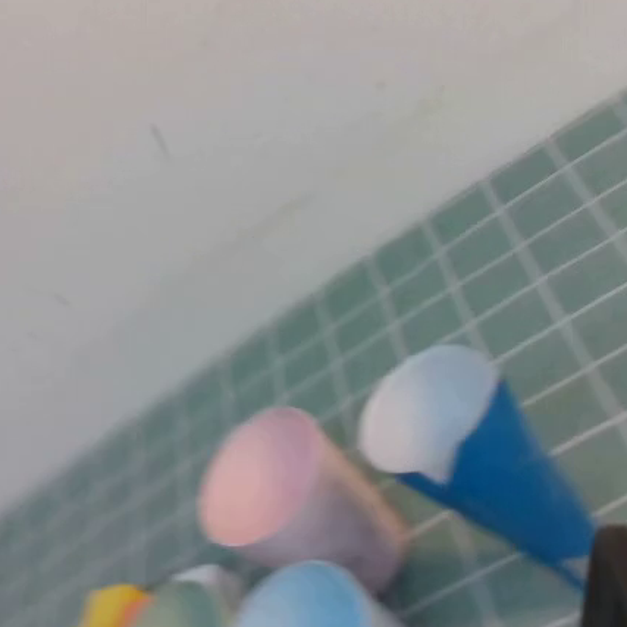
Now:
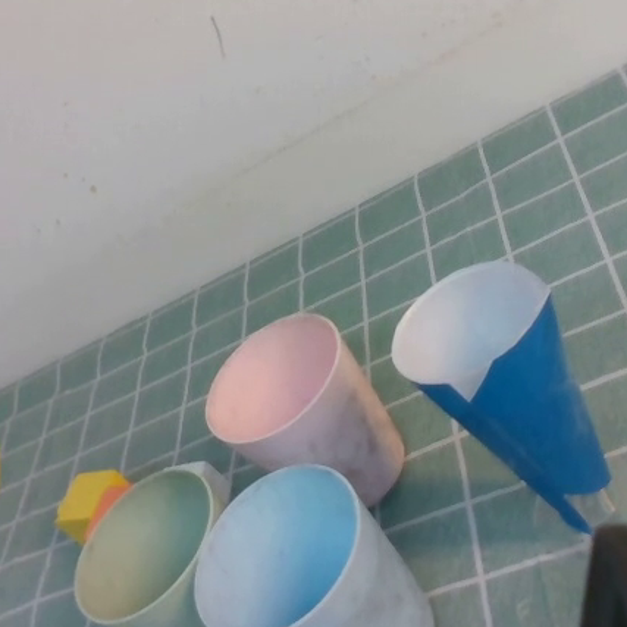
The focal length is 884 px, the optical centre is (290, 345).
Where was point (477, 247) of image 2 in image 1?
[439, 321]
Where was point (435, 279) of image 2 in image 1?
[401, 357]
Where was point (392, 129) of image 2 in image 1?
[343, 217]
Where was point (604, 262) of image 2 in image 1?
[556, 325]
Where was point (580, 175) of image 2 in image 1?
[525, 243]
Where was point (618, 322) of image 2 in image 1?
[580, 382]
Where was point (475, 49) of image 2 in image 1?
[410, 135]
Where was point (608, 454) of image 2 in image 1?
[591, 512]
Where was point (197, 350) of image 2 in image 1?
[182, 450]
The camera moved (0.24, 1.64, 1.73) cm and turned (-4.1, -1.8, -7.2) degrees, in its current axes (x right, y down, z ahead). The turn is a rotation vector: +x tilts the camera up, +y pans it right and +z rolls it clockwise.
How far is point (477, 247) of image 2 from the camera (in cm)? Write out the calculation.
In image 1: (439, 321)
Lens distortion: small
Without the rotation = (439, 321) rotated by (4.1, 1.8, 7.2) degrees = (474, 278)
Shift in y = 278 - 247 = 31 px
Pixels from centre = 278 - 345 = -67 px
Depth = (focal length * move down - pixels from centre * move ahead) / shift = (884 * 1.64 - (-67) * 1.73) / 31 = (1449.76 - (-115.91)) / 31 = 1565.67 / 31 = 50.5 cm
